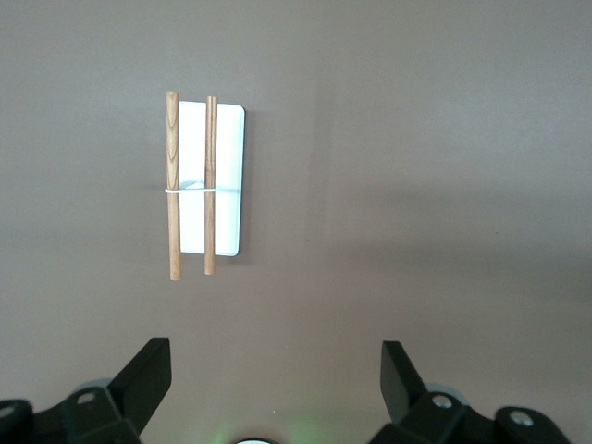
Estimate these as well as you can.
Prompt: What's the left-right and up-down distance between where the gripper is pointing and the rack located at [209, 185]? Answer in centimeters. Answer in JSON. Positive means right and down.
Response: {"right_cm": -11, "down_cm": -9}

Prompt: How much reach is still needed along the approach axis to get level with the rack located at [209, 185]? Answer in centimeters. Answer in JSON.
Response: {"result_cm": 32}

